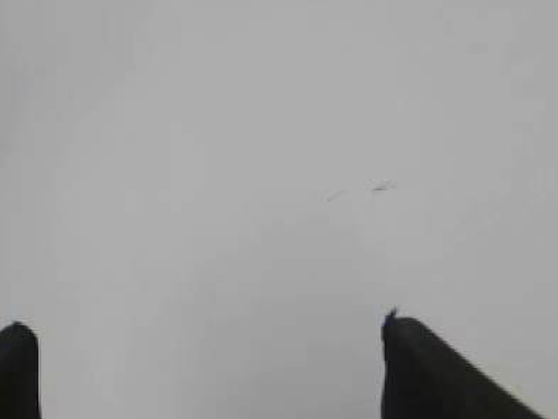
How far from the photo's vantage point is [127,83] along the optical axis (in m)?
0.454

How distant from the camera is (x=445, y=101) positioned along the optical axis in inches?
17.69

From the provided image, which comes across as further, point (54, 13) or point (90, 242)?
point (54, 13)

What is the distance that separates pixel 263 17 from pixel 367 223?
0.179m

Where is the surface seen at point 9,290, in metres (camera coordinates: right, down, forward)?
(-0.147, 0.044, 0.369)

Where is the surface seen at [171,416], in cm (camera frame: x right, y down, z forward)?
(-5.2, 10.1, 33.3)

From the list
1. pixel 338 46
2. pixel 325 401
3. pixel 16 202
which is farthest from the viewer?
pixel 338 46

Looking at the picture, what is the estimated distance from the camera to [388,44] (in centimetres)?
47.6

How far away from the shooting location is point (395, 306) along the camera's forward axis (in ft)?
1.213

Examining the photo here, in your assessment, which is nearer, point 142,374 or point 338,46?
point 142,374

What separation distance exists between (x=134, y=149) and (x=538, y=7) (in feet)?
0.957

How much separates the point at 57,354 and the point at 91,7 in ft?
0.858

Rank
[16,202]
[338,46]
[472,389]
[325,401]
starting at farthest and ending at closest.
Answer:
[338,46], [16,202], [325,401], [472,389]

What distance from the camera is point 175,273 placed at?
377mm

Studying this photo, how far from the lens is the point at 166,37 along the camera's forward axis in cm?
47.8

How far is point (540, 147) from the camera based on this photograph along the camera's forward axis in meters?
0.431

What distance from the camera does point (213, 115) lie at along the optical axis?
440mm

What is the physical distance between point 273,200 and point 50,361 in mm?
152

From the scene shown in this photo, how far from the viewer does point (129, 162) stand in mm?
418

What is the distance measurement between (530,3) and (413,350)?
17.76 inches

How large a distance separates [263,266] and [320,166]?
0.248 feet

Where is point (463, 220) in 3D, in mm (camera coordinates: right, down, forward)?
(102, 7, 400)

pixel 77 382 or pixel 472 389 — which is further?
pixel 77 382
